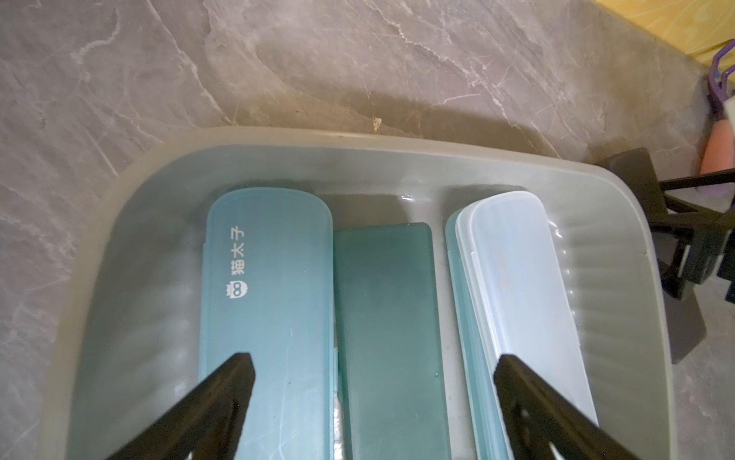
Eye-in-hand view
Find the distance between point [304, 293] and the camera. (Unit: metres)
Estimated at 0.158 metres.

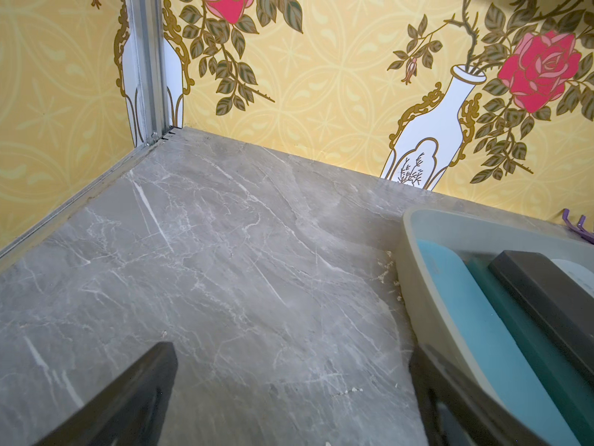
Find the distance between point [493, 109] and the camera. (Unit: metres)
Estimated at 0.470 metres.

